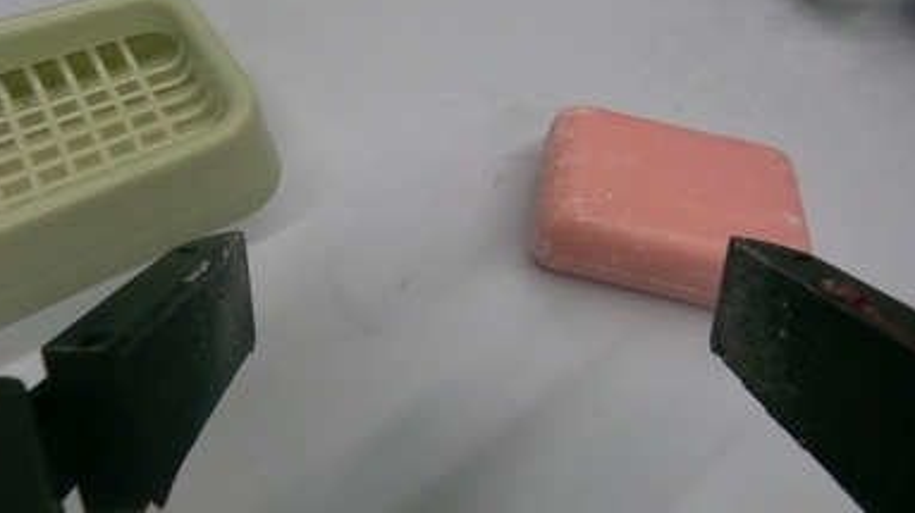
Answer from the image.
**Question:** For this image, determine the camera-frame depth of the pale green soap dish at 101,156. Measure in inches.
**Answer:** 6.1 in.

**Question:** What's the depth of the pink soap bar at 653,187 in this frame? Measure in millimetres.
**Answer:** 148 mm.

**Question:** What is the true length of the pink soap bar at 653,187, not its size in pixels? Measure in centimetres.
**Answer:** 7.5 cm.

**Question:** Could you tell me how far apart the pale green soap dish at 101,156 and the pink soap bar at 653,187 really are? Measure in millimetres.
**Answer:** 164 mm.

